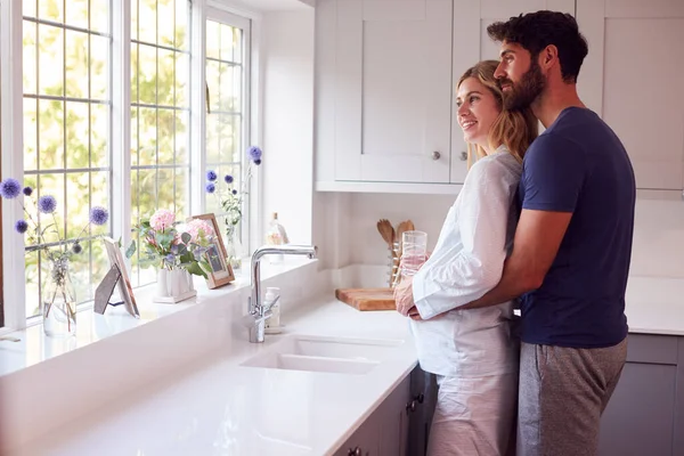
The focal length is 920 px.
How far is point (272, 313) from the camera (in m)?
3.23
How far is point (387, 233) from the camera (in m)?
4.32
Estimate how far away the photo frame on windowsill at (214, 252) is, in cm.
318.8
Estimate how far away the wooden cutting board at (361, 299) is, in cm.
382.8
